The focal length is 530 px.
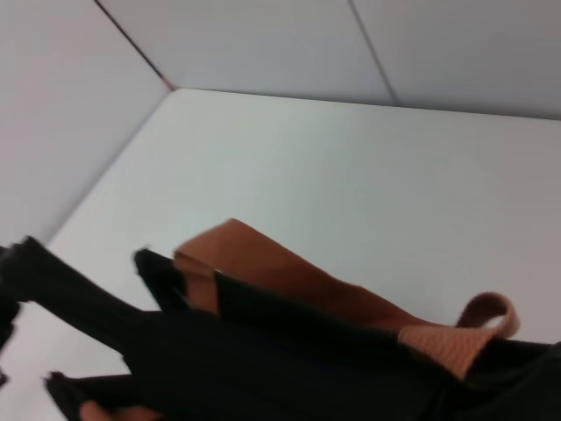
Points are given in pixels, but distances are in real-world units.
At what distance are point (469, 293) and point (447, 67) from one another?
211 millimetres

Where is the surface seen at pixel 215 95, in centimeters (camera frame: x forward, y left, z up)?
(75.3, 10.1, 16.5)

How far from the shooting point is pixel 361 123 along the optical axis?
1.871ft

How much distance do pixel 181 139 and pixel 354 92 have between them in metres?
0.258

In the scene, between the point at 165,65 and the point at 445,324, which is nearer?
the point at 445,324

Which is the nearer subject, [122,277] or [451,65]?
[451,65]

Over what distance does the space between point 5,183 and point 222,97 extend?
0.306m

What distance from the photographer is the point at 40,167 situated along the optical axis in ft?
2.395

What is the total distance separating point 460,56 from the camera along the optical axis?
46.8 centimetres

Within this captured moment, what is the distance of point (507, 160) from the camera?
0.455 meters

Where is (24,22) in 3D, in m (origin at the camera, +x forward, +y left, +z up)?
(0.677, 0.332, 0.240)

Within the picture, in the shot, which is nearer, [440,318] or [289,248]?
[440,318]

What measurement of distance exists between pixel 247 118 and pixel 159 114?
7.24 inches

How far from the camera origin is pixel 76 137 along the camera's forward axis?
75.6 cm

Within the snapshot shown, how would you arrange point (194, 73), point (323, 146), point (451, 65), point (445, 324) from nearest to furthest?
point (445, 324)
point (451, 65)
point (323, 146)
point (194, 73)

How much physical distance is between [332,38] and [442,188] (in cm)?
19.2

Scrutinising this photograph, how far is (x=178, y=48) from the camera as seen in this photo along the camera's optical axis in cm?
71.8

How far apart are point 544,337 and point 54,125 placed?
2.121ft

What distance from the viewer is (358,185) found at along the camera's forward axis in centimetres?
52.0

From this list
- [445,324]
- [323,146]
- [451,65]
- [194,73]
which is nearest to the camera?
[445,324]

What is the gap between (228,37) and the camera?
24.98 inches

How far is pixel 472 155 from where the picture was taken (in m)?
0.475

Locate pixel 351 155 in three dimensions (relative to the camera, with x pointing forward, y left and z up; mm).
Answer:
(549, -68, 58)
